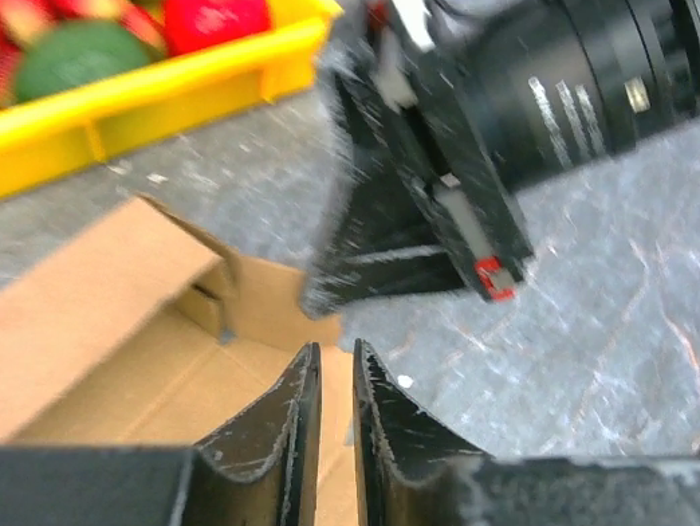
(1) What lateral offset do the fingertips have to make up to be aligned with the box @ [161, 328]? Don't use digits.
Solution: left ten centimetres
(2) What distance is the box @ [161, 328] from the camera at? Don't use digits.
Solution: twenty-nine centimetres
